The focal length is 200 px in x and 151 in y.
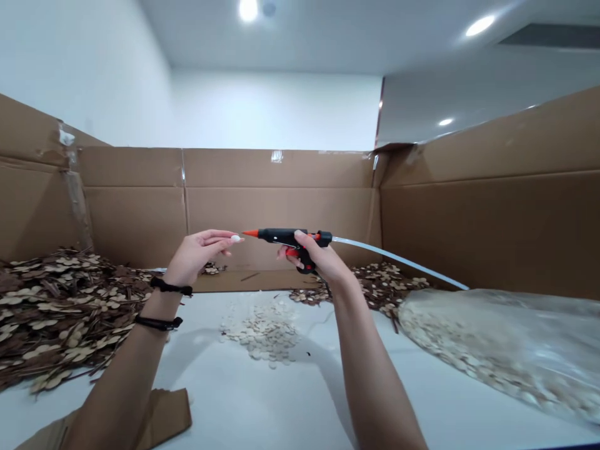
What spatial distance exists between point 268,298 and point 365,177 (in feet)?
2.207

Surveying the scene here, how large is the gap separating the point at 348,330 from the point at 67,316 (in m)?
0.545

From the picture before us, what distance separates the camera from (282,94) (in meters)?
1.579

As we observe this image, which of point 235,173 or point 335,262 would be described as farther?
point 235,173

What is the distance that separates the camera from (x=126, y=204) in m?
0.602

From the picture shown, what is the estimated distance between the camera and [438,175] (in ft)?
2.151

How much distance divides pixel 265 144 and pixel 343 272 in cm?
179.9

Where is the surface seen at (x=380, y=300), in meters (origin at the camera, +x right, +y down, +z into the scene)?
(0.218, 0.286, 0.645)

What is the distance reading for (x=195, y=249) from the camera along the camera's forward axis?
25.5 cm

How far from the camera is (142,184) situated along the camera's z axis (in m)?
0.587

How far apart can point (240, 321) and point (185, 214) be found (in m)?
0.498

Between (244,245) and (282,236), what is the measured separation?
0.590 m

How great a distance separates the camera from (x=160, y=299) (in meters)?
0.205

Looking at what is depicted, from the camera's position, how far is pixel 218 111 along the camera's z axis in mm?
1508

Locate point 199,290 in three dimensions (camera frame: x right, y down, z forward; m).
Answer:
(-0.324, 0.284, 0.578)

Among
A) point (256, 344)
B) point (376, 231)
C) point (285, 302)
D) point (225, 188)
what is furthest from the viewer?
point (376, 231)

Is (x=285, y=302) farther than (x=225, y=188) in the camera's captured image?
No

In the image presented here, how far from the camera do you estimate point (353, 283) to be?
11.79 inches

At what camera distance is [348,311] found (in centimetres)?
29.4

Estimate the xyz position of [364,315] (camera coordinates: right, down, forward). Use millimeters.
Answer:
(80, 159, 291)

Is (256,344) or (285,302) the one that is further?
(285,302)

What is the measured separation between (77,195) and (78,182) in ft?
0.183

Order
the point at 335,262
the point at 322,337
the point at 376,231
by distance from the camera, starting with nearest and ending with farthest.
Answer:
the point at 335,262, the point at 322,337, the point at 376,231
